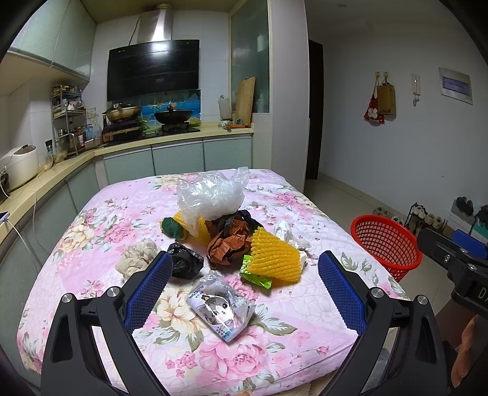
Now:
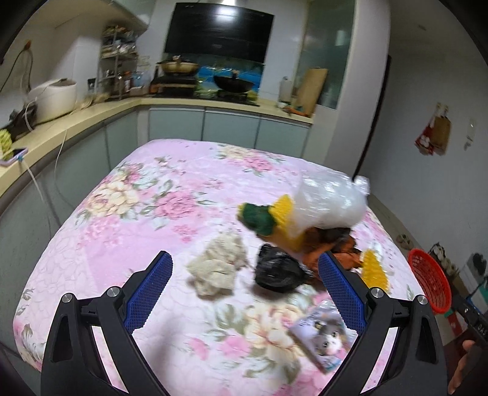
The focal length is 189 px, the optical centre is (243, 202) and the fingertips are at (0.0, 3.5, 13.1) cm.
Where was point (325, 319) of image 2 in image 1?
[210, 291]
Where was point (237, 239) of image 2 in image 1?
[148, 243]
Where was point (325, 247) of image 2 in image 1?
[218, 235]
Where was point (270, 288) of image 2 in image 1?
[177, 276]
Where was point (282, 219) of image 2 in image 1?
[182, 221]
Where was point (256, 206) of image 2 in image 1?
[171, 218]
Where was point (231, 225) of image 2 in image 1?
[156, 237]
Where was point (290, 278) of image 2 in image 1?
[182, 263]
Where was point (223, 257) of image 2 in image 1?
[136, 256]
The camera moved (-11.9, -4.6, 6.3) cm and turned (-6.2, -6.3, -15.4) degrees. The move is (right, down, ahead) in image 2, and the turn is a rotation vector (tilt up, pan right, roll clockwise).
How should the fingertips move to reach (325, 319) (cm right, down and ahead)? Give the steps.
In image 1: (210, 291)
Lens distortion: too large to triangulate
Depth by eye: about 14.7 cm
Right of the camera: about 8.1 cm
Down from the camera: about 11.6 cm
From the fingertips = (right, down, depth) - fingertips = (8.1, 11.6, 14.7) - (0.0, 3.5, 13.1) = (8.1, 8.1, 1.6) cm
Between the fingers? no
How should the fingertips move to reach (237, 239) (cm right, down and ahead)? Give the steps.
In image 1: (148, 243)
Lens distortion: too large to triangulate
Depth by eye: about 22.3 cm
Right of the camera = (x - centre x) * depth / focal length = (237 - 243) * 22.3 / 189 = -0.7 cm
Down from the camera = (y - centre y) * depth / focal length = (239 - 202) * 22.3 / 189 = 4.4 cm
From the fingertips = (right, down, depth) - fingertips = (-0.7, 4.4, 22.3) - (0.0, 3.5, 13.1) = (-0.7, 0.9, 9.2) cm
Between the fingers? no
